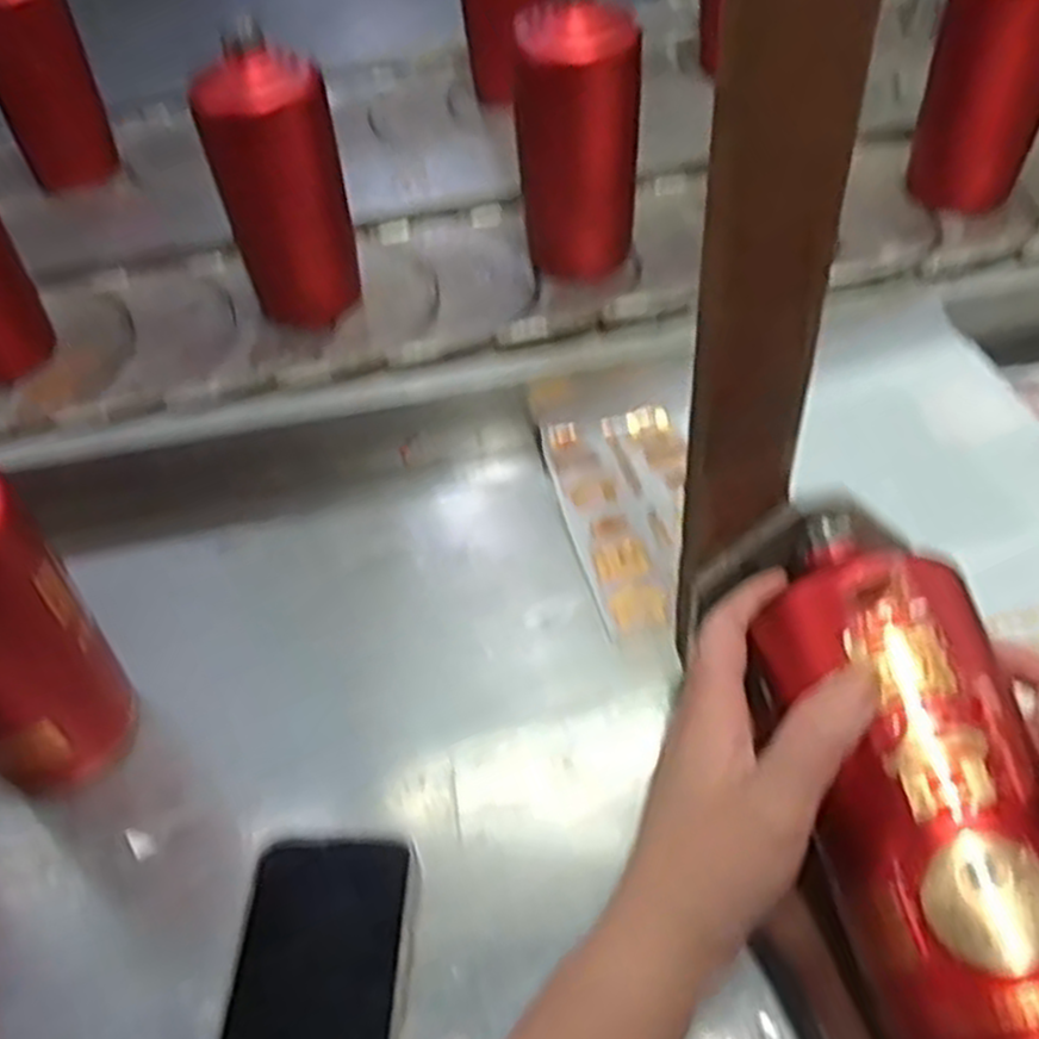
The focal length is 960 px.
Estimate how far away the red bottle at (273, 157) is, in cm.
63.9
